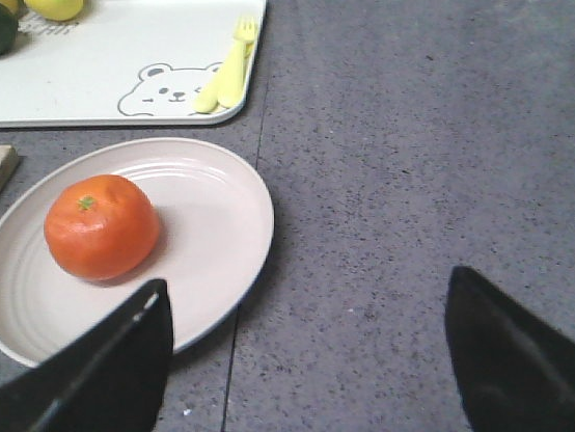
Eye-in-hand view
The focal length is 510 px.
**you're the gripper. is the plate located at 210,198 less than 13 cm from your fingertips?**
No

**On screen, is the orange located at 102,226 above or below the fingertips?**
Above

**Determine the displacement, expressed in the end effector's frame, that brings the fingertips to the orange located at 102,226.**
13.2 cm left, then 7.6 cm down, then 19.2 cm forward

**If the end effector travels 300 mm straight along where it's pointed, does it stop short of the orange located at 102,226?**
No

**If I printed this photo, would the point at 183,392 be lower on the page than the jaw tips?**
Yes

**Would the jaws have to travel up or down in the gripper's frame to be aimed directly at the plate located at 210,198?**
Down

